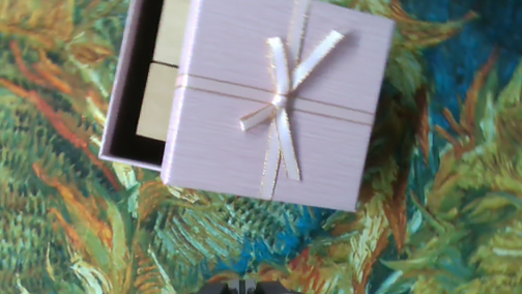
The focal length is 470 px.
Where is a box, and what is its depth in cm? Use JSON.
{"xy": [219, 158], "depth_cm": 33.2}
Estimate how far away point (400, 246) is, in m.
0.41
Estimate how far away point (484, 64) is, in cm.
40.7
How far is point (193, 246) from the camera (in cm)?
42.5
